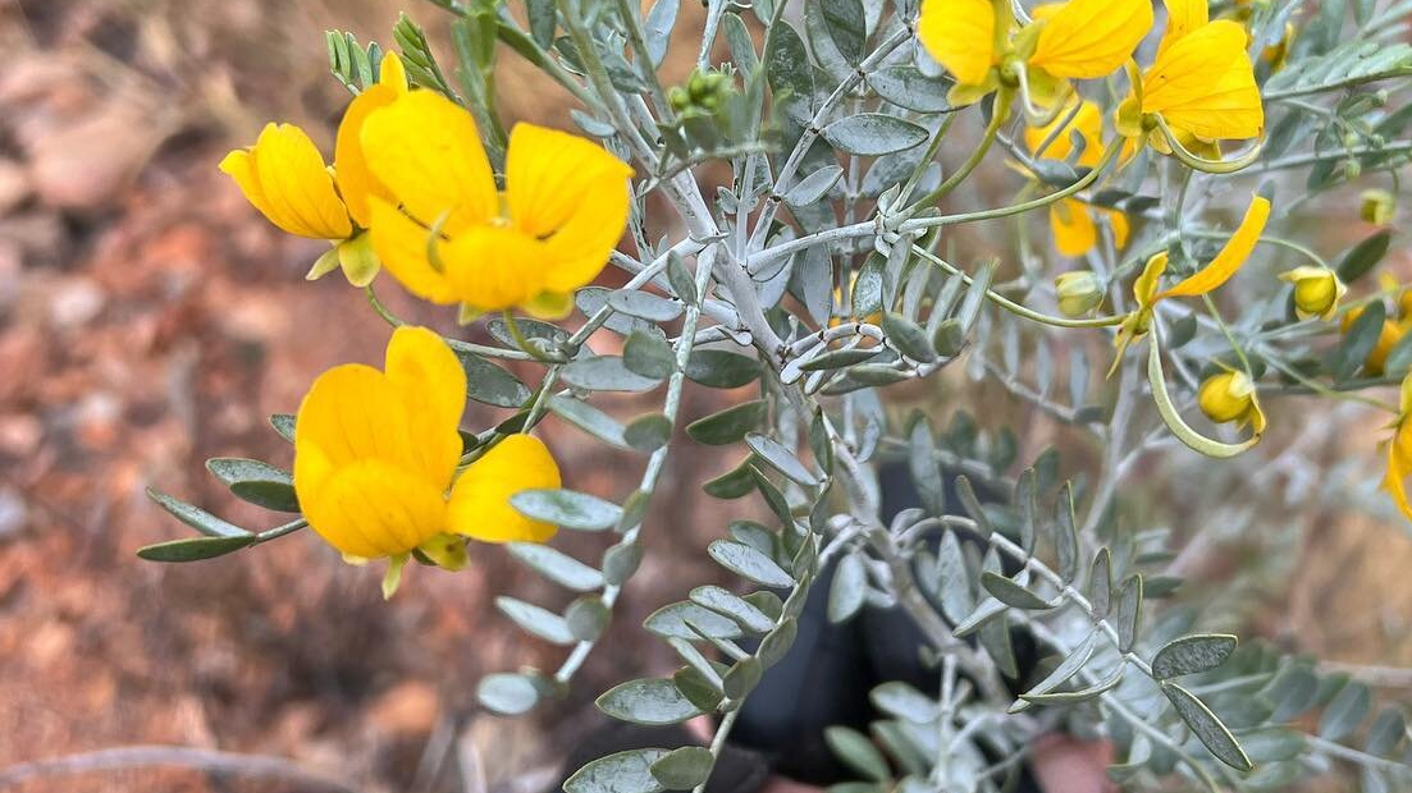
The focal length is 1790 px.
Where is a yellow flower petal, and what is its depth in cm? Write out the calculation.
Pixel: (353, 147)
Opposite edges: (353, 221), (384, 54)
Span in pixels = √((384 − 353)² + (221 − 54)²) = 170 px
True span ≈ 1.7 cm
Distance from the camera = focal length × true span / span in pixels = 1790 × 1.7 / 170 = 17.9 cm
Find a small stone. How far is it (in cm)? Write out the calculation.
Pixel: (90, 156)
Opposite edges: (32, 187), (156, 125)
Span in pixels = √((156 − 32)² + (187 − 125)²) = 139 px
True span ≈ 5.1 cm
Distance from the camera = focal length × true span / span in pixels = 1790 × 5.1 / 139 = 65.7 cm
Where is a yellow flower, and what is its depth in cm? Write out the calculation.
Pixel: (407, 457)
Opposite edges: (298, 415), (554, 527)
Span in pixels = √((554 − 298)² + (527 − 415)²) = 279 px
True span ≈ 2.6 cm
Distance from the camera = focal length × true span / span in pixels = 1790 × 2.6 / 279 = 16.7 cm
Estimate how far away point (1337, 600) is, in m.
0.53
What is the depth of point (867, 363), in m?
0.18
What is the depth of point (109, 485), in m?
0.57
